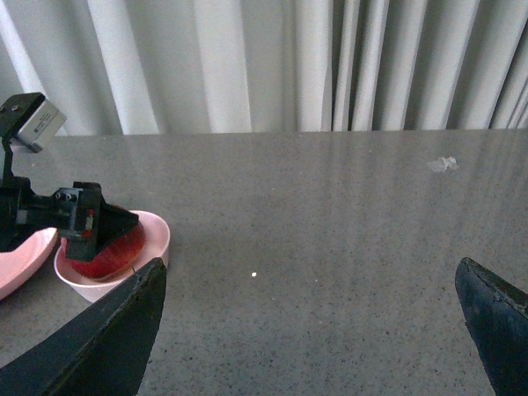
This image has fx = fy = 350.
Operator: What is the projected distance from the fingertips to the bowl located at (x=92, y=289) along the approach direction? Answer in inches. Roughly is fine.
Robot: 7 in
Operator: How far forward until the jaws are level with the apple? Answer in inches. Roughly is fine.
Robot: 9 in
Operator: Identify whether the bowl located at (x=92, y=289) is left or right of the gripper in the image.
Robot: Left
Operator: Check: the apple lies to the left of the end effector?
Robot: Yes
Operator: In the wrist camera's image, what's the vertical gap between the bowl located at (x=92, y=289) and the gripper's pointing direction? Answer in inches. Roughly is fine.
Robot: Down by 7 in
